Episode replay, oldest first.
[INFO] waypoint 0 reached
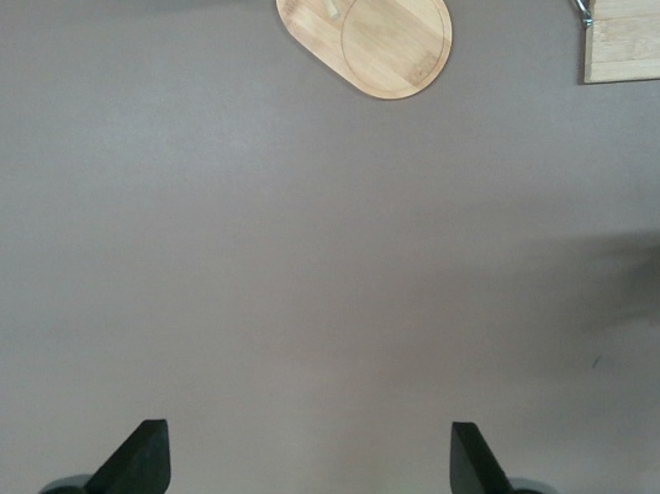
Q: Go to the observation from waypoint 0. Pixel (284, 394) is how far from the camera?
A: 66.8 cm
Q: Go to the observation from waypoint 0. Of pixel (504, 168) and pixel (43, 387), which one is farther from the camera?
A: pixel (43, 387)
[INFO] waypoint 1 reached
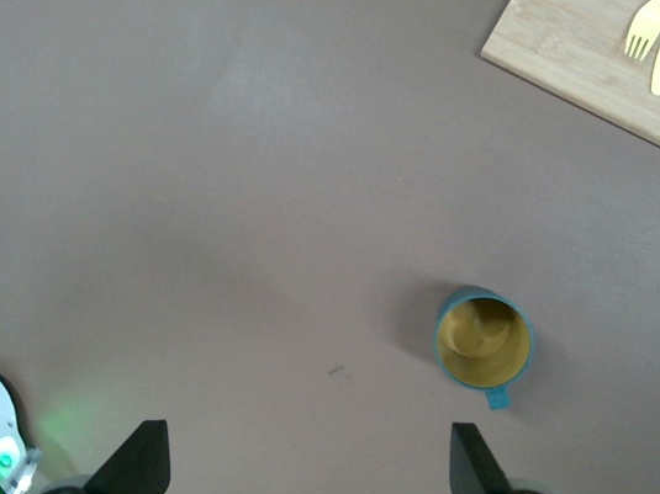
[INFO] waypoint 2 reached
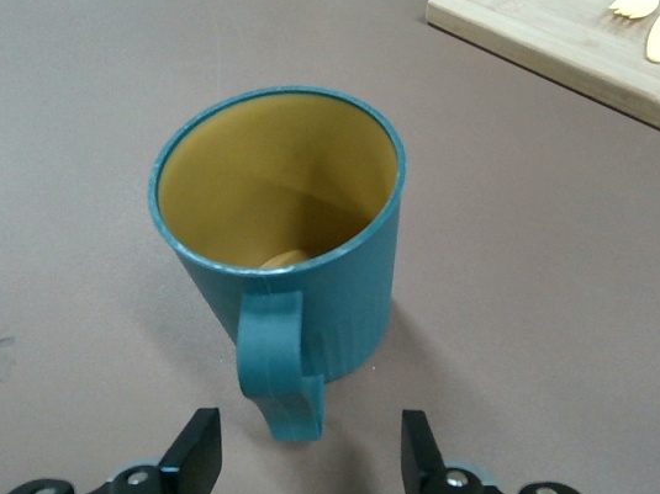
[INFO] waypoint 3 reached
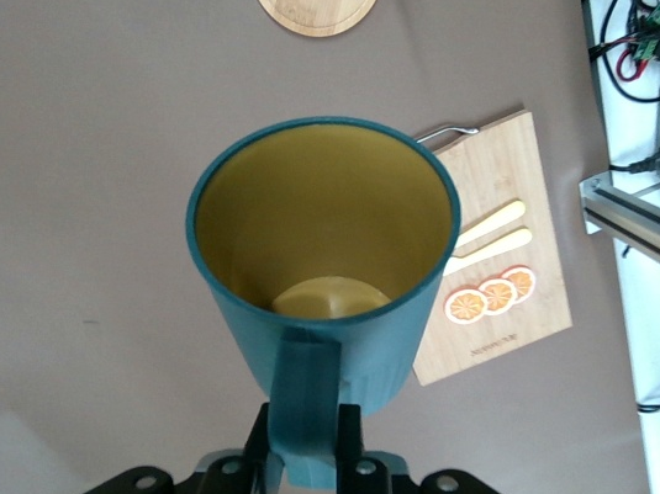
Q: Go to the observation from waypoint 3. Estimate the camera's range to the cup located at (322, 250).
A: 21.8 cm
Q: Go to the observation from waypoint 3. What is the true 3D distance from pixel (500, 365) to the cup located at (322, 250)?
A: 60.0 cm
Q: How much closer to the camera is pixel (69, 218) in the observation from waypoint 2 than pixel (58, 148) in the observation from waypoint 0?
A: 34.2 cm
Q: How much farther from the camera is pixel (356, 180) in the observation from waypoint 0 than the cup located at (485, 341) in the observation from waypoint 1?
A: 12.4 cm
